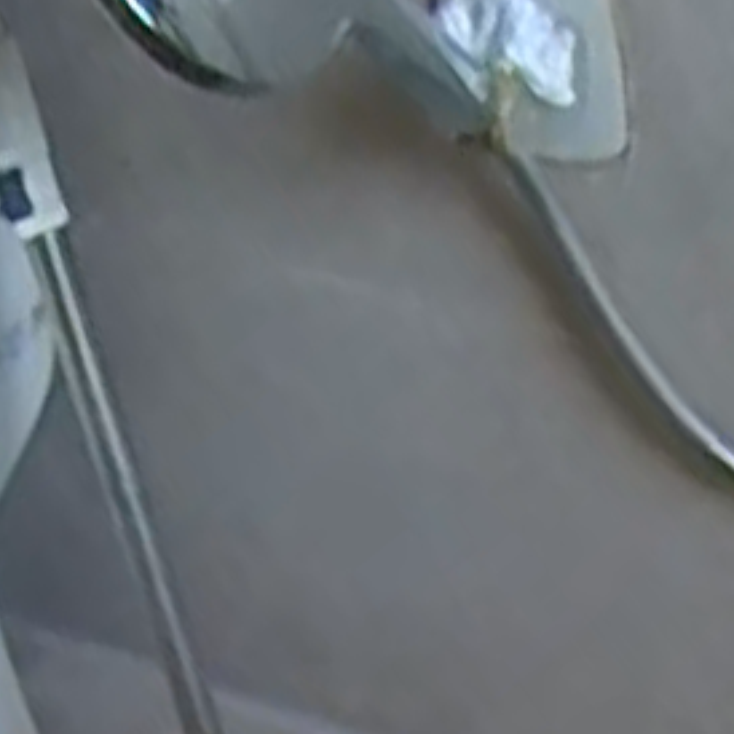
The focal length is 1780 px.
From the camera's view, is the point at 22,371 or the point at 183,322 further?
the point at 183,322

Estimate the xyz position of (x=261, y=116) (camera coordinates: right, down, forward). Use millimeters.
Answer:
(-49, -117, 852)

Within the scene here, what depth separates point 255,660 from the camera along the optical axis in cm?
107.4

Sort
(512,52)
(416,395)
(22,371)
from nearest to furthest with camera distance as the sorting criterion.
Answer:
(512,52), (22,371), (416,395)

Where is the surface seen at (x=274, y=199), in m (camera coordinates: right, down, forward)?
(-0.045, -0.082, 0.891)

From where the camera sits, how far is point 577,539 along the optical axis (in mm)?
926

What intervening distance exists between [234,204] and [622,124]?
224mm

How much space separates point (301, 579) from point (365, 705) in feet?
0.284

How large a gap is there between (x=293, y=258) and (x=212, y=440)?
0.142 meters

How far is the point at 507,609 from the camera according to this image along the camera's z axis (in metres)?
0.973

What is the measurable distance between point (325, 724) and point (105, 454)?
1.194ft

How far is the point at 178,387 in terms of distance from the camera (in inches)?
38.78

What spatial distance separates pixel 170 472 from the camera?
3.363 feet

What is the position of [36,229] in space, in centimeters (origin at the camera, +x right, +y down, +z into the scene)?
(-13.4, -5.5, 73.8)

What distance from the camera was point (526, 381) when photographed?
894 millimetres

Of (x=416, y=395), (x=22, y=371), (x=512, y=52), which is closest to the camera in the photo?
(x=512, y=52)

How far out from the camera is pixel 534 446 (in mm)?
915

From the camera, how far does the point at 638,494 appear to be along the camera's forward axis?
887mm

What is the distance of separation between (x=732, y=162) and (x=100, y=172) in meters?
0.323

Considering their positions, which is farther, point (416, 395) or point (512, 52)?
point (416, 395)

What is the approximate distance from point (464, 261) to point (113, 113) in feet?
0.600

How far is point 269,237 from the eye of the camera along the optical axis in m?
0.907
